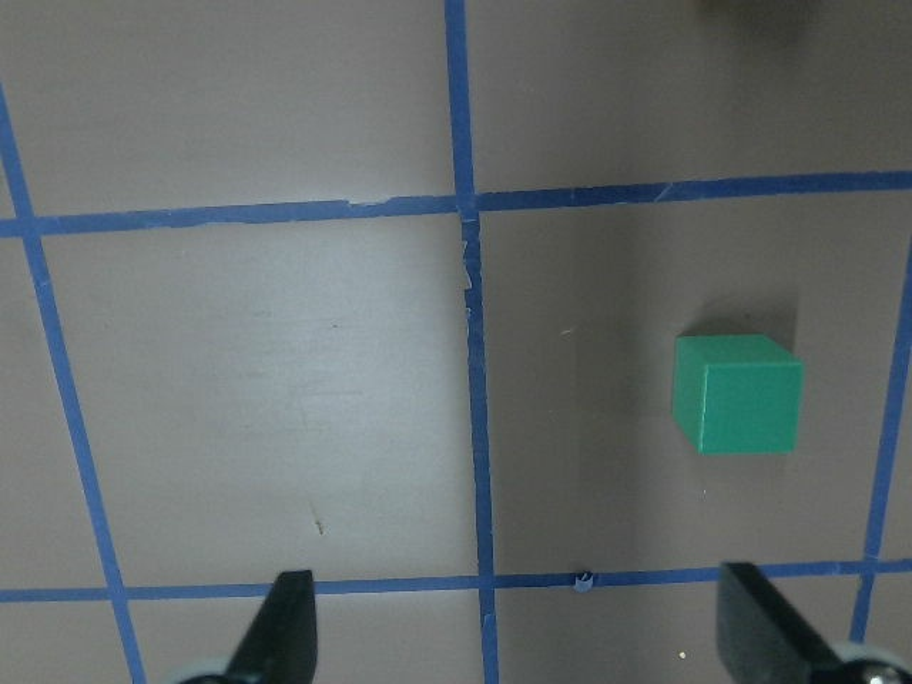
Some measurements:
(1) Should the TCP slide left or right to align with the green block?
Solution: Pretty sure it's right.
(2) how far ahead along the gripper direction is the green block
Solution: Still 0.173 m.
